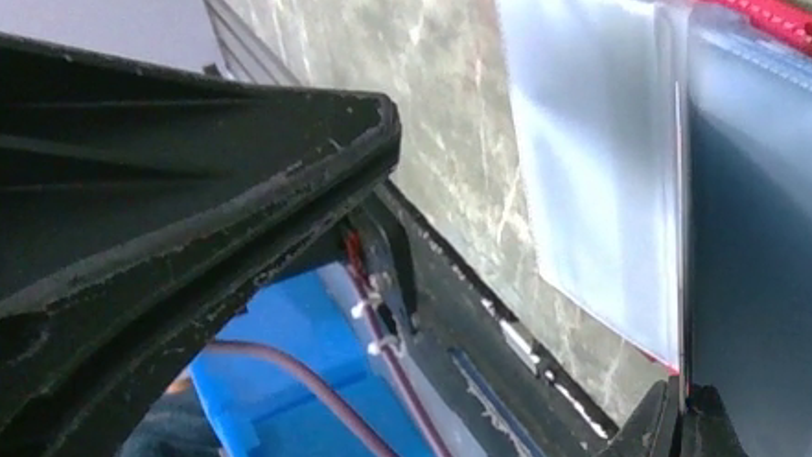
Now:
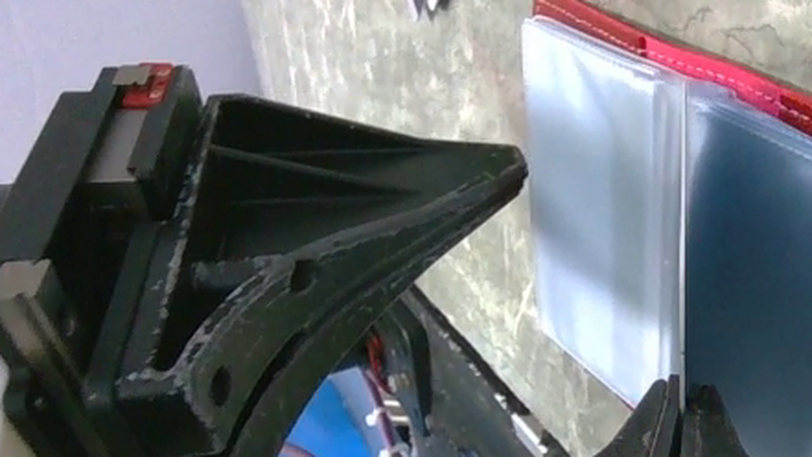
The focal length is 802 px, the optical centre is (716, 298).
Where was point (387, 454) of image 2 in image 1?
[375, 346]
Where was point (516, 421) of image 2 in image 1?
[505, 327]
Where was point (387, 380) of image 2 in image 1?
[369, 278]
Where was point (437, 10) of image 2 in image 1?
out of view
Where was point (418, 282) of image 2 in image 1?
[393, 178]
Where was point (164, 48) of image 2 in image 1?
out of view
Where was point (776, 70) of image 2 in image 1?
out of view
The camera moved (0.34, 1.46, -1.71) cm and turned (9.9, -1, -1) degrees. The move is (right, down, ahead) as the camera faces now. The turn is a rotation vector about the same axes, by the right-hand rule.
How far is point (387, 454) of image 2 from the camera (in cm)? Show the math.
In image 1: (375, 346)
Lens distortion: small
Corrected for the turn = (375, 346) rotated by (-9.9, 1, 1) degrees = (381, 481)
Disparity in y = 481 - 454 = 27 px
Pixels from centre = 481 - 298 = 183 px
Depth = (focal length * move down - pixels from centre * move ahead) / disparity = (802 * 1.46 - 183 * (-1.71)) / 27 = (1170.92 - (-312.93)) / 27 = 1483.85 / 27 = 55.0 cm
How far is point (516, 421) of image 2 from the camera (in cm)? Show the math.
In image 1: (505, 327)
Lens distortion: small
Corrected for the turn = (505, 327) rotated by (-9.9, 1, 1) degrees = (514, 464)
Disparity in y = 464 - 421 = 43 px
Pixels from centre = 464 - 298 = 166 px
Depth = (focal length * move down - pixels from centre * move ahead) / disparity = (802 * 1.46 - 166 * (-1.71)) / 43 = (1170.92 - (-283.86)) / 43 = 1454.78 / 43 = 33.8 cm
